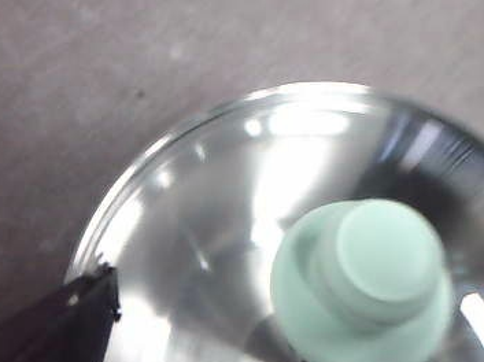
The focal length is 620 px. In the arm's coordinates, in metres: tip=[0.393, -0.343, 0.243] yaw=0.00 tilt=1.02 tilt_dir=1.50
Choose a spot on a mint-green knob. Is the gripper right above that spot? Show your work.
Mint-green knob: at (359, 280)
Spot straight below the gripper: (303, 354)
Error right in the image ≈ 0.011 m
Error up in the image ≈ 0.011 m
Image right, in the arm's axes = (cos(yaw), sin(yaw)) = (cos(0.00), sin(0.00)) = (1.000, 0.000)
Image up, in the arm's axes = (-sin(yaw), cos(yaw)) = (0.000, 1.000)
Move = error right × image right + error up × image up = 0.011 × (1.000, 0.000) + 0.011 × (0.000, 1.000) = (0.011, 0.011) m
New position = tip + move = (0.393, -0.343) + (0.011, 0.011) = (0.404, -0.332) m
Distance to move = √(0.011² + 0.011²) = 0.016 m
Lined up (within 0.02 m)? 0.016 < 0.02, so yes
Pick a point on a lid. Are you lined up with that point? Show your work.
Lid: at (317, 158)
Spot straight below the gripper: (303, 354)
Error right in the image ≈ 0.006 m
Error up in the image ≈ 0.079 m
Image right, in the arm's axes = (cos(yaw), sin(yaw)) = (cos(0.00), sin(0.00)) = (1.000, 0.000)
Image up, in the arm's axes = (-sin(yaw), cos(yaw)) = (0.000, 1.000)
Move = error right × image right + error up × image up = 0.006 × (1.000, 0.000) + 0.079 × (0.000, 1.000) = (0.006, 0.079) m
New position = tip + move = (0.393, -0.343) + (0.006, 0.079) = (0.399, -0.264) m
Distance to move = √(0.006² + 0.079²) = 0.079 m
Lined up (within 0.02 m)? 0.079 ≥ 0.02, so no
